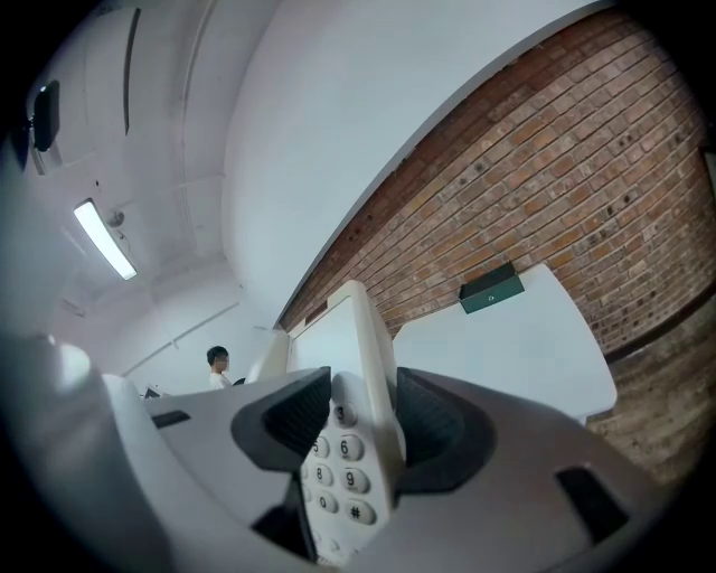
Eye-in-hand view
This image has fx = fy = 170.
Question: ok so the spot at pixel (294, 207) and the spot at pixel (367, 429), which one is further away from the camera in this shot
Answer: the spot at pixel (294, 207)

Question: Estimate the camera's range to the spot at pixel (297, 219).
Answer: 1.018 meters

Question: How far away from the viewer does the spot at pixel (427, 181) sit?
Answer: 0.629 meters

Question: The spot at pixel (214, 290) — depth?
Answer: 2.396 meters

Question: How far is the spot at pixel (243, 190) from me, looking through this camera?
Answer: 1.307 meters

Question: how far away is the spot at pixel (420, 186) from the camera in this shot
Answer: 0.658 meters

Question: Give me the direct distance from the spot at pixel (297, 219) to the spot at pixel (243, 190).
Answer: 0.906 meters

